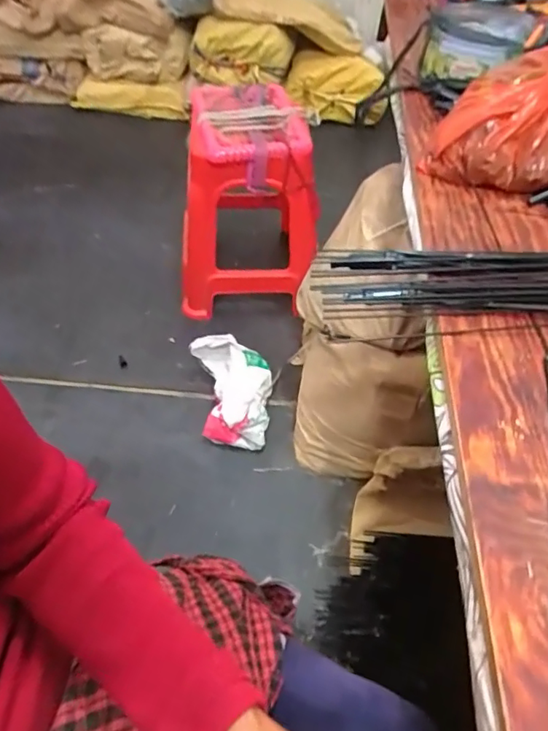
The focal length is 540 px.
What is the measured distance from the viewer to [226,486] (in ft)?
4.054

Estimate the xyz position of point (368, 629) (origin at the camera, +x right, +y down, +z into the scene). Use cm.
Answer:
(16.9, 47.2, 95.9)

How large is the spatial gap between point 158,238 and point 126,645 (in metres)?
1.526

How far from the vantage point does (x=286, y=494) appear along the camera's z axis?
1.238 metres

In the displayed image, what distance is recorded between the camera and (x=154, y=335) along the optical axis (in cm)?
157.9

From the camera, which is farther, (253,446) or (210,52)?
(210,52)

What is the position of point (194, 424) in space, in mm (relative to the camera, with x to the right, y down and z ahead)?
(-193, 144, 1302)

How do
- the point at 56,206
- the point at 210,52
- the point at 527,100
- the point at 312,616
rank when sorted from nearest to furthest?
the point at 527,100
the point at 312,616
the point at 56,206
the point at 210,52

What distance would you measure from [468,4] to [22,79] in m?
1.974

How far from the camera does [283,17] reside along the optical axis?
2086mm

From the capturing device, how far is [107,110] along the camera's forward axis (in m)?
2.293

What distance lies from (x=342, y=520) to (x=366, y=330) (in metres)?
0.443

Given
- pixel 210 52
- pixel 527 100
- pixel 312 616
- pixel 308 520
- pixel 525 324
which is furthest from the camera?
pixel 210 52

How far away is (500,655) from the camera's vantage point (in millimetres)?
346

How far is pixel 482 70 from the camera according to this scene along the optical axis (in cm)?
83.3

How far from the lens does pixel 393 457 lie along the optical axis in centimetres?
106.0

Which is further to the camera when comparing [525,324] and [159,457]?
[159,457]

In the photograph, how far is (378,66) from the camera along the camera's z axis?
2256 mm

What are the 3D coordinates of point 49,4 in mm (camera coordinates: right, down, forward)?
(-869, -1401, 2084)

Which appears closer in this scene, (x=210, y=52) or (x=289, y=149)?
(x=289, y=149)

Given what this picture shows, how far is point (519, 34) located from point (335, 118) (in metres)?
1.545

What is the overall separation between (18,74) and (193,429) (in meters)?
1.877

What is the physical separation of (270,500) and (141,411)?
1.316ft
